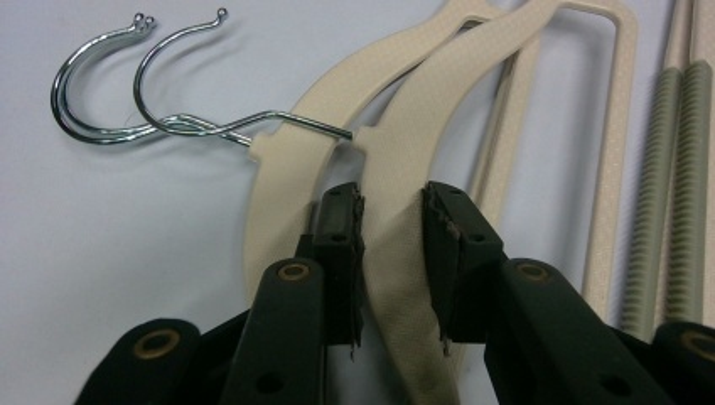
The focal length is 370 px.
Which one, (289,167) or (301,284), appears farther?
(289,167)

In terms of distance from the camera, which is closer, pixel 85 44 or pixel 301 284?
pixel 301 284

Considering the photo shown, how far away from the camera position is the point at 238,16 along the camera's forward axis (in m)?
0.14

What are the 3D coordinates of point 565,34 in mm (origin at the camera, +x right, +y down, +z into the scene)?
(77, -63, 135)

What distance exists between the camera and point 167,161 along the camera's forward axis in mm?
122

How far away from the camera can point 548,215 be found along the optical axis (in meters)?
0.11

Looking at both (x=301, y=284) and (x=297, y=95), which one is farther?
(x=297, y=95)

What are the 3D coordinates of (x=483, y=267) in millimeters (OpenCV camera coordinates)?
(24, 12, 70)

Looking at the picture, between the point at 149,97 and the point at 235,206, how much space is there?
56mm

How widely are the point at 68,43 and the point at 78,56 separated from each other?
0.01 meters

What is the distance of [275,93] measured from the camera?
13.0 centimetres

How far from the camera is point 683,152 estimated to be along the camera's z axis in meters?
0.11

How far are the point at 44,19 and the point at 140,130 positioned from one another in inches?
2.87

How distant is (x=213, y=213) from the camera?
11.6 centimetres

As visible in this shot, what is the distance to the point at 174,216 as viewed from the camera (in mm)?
116

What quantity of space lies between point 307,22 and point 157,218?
0.09m

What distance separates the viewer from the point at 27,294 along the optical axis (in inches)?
4.28
